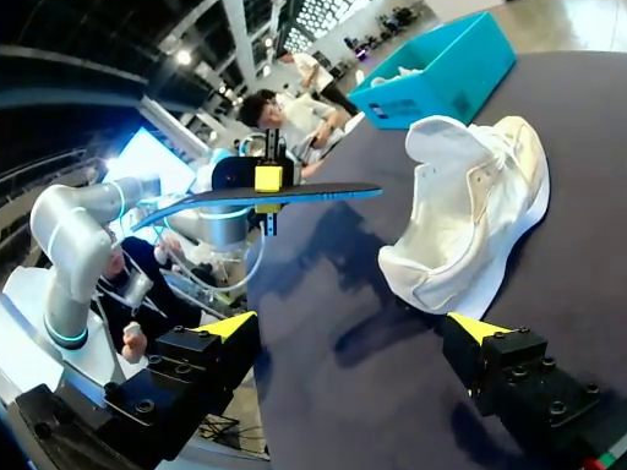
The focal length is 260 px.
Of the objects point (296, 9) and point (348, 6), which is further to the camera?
point (296, 9)

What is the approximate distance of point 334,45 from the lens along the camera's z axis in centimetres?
573.5

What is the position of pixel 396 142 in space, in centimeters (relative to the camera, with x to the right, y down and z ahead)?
(19.8, -22.7, 57.8)

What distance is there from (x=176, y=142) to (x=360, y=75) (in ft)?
19.851

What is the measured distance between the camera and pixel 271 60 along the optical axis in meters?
6.392

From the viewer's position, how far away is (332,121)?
1565mm

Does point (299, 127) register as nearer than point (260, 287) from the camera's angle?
No

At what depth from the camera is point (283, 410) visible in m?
0.358

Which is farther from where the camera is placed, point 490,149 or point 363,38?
point 363,38

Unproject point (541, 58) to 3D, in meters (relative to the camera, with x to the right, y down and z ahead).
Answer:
(0.475, -0.387, 0.285)

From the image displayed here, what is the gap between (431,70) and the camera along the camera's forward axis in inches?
13.36

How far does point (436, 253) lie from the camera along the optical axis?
23.9 cm

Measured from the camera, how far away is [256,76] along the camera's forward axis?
6580mm

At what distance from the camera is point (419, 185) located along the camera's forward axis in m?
0.247

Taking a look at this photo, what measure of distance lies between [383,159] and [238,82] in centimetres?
785.3

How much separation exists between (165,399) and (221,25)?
8161mm

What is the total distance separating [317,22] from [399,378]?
820.2 centimetres
